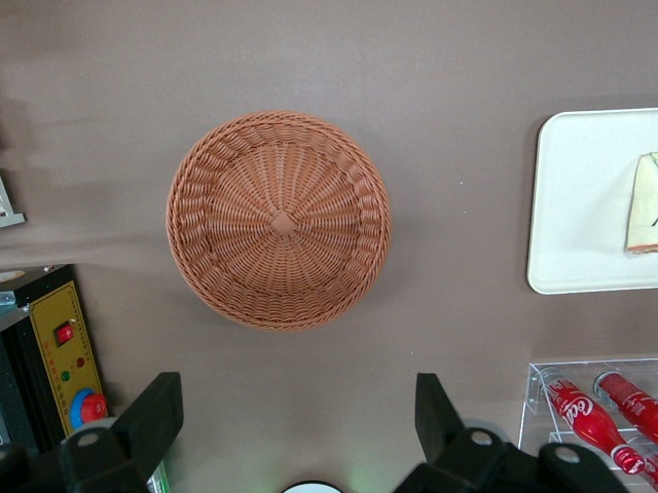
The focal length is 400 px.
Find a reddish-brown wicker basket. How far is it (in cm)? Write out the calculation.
Location: (280, 215)
Edges: (167, 220), (390, 220)
Apparent size = 390 - 167 = 223 px
True size ≈ 29.1 cm
Depth = focal length × true size / apparent size = 400 × 29.1 / 223 = 52.2 cm
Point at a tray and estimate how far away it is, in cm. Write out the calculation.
Location: (590, 151)
Edges: (592, 111), (592, 291)
Apparent size = 291 - 111 = 180 px
True size ≈ 26.8 cm
Depth = focal length × true size / apparent size = 400 × 26.8 / 180 = 59.6 cm
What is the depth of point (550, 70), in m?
0.536
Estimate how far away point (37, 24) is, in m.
0.506
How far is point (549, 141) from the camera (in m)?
0.558
